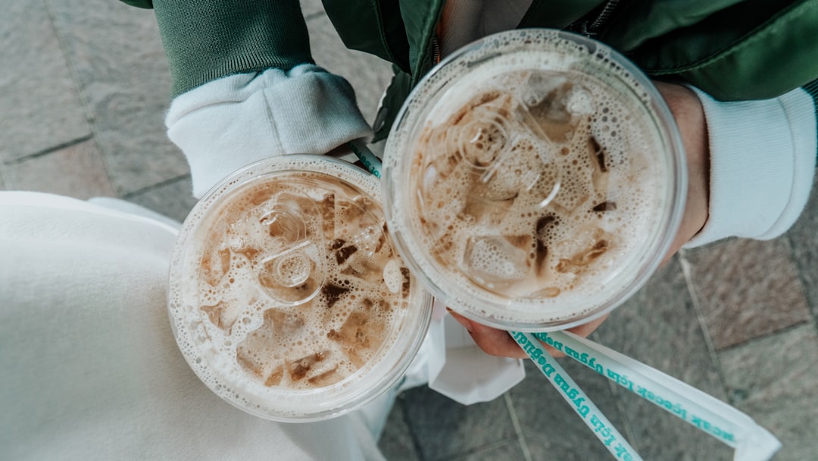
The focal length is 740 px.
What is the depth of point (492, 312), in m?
0.252
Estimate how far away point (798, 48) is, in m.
0.241
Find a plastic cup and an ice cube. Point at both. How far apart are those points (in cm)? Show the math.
Plastic cup: pixel (535, 180), depth ≈ 24.6 cm
Ice cube: pixel (553, 108), depth ≈ 24.6 cm
Gap across the image ≈ 2.5 cm
Depth gap = 24.6 - 24.6 = 0.0 cm
Distance = √(gap across the image² + depth gap²) = √(2.5² + 0.0²) = 2.5 cm
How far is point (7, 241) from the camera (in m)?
0.246
